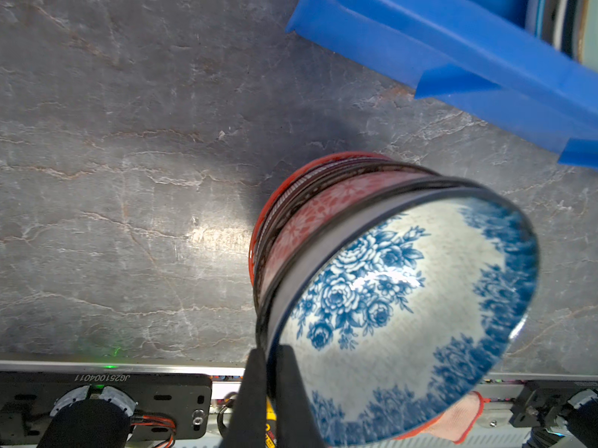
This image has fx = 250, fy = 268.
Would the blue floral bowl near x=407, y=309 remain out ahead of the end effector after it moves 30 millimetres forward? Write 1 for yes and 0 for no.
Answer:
1
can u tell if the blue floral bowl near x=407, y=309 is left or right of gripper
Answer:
right
